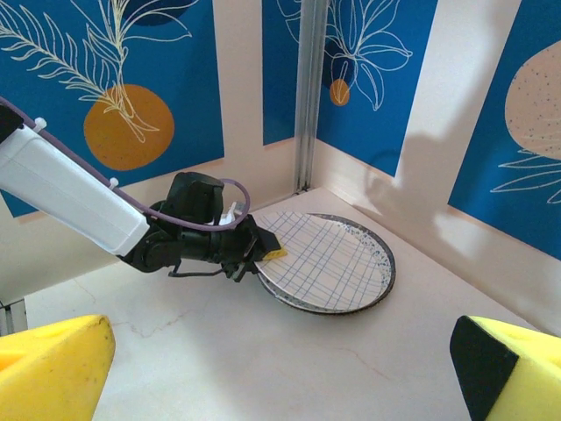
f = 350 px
Q1. Tell me how far into the scene the point at <260, 15> sits, measured from the camera. Report lengths in centimeters.
A1. 68.3 centimetres

Q2. I'm trying to figure out if the point at <495, 105> or the grid plate located at <329, 259> is closer to the camera. Which?
A2. the point at <495, 105>

Q3. Can you measure the grid plate located at <329, 259> to the point at <287, 331> (centimeters)?
A3. 16.8 centimetres

